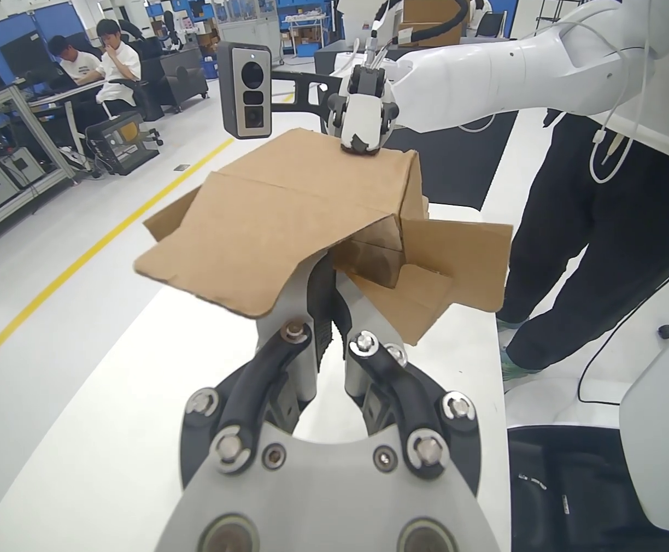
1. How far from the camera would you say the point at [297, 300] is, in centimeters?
10.3 cm
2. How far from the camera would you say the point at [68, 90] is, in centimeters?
195.4 cm
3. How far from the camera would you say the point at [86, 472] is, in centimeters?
30.0 cm
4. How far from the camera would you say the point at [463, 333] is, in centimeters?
39.5 cm
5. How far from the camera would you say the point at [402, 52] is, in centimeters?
83.9 cm
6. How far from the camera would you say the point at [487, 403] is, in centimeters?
32.8 cm
